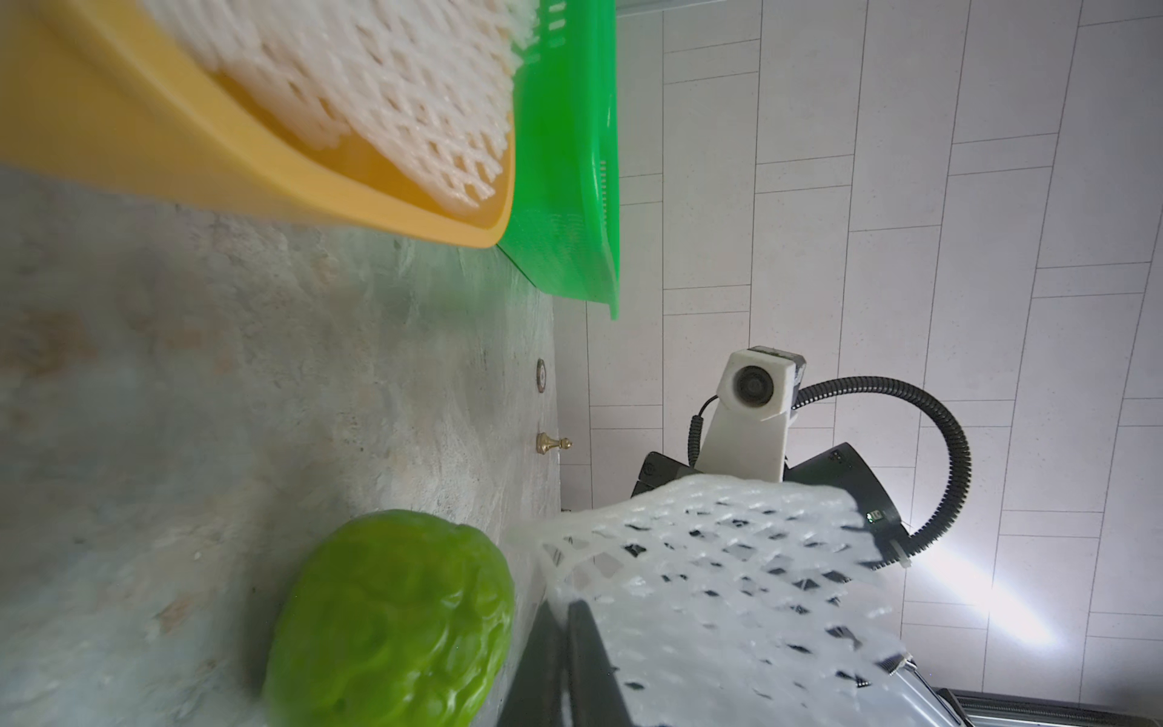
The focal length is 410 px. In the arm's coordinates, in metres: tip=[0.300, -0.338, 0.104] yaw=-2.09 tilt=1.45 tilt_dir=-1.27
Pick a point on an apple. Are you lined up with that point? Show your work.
Apple: at (389, 616)
Going straight down, the gripper lands at: (229, 602)
Gap right in the image ≈ 0.006 m
Gap up in the image ≈ -0.003 m
Image right, in the arm's axes = (cos(yaw), sin(yaw)) = (cos(-2.09), sin(-2.09)) = (-0.496, -0.868)
Image up, in the arm's axes = (-sin(yaw), cos(yaw)) = (0.868, -0.496)
Move = gap right × image right + gap up × image up = 0.006 × (-0.496, -0.868) + (-0.003) × (0.868, -0.496) = (-0.006, -0.004) m
Target = tip + move = (0.300, -0.338) + (-0.006, -0.004) = (0.294, -0.342) m
Length of the move = √((-0.006)² + (-0.004)²) = 0.007 m
Lined up (within 0.02 m)? 0.007 < 0.02, so yes
